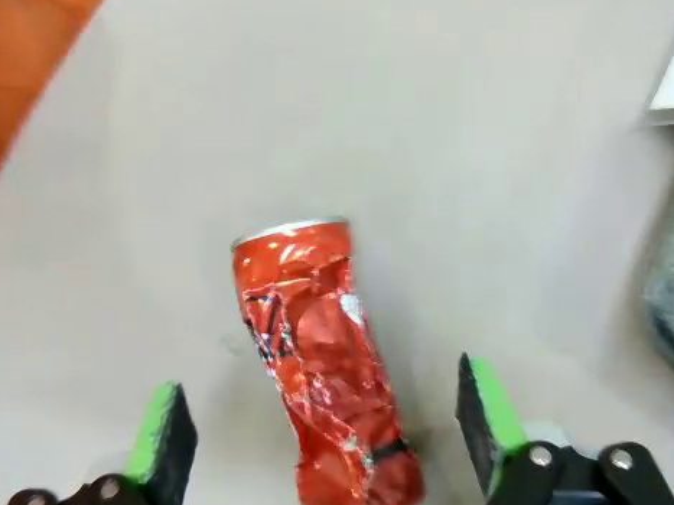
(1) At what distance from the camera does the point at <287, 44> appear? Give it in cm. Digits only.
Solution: 25.1
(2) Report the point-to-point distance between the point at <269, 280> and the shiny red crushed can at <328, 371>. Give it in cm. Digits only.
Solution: 4.1
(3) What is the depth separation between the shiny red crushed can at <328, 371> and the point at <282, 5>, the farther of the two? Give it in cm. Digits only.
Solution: 5.9
